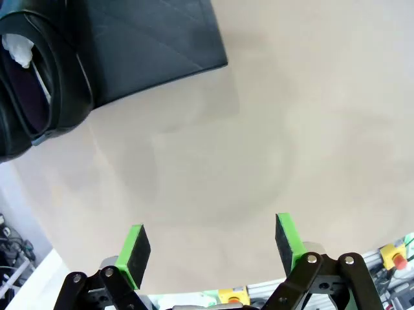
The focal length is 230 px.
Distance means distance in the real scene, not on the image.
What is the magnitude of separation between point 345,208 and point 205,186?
0.240 metres

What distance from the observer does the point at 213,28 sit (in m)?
0.207

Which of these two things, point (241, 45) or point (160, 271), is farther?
point (160, 271)

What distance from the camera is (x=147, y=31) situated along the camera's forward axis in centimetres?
20.8

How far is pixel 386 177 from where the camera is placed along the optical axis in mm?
320

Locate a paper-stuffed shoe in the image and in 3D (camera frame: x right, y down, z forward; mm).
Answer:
(38, 84), at (-182, -79, 199)

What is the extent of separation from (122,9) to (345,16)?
0.284m

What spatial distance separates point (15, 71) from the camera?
163 mm

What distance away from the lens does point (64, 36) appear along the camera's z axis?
0.539 feet

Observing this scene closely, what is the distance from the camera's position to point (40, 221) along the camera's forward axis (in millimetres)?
409

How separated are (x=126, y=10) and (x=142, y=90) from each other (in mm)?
89

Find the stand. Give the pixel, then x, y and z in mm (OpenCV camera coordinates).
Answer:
[152, 38], at (-57, -121, 213)

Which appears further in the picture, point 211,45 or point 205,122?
point 205,122

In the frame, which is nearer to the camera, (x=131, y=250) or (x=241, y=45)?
(x=131, y=250)

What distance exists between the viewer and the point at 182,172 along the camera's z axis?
34.2 cm

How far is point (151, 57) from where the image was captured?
0.732 feet

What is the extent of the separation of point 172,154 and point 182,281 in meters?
0.270

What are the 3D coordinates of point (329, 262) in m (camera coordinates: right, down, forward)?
(0.056, 0.049, 0.092)

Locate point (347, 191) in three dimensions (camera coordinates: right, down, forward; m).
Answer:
(0.225, 0.054, 0.333)
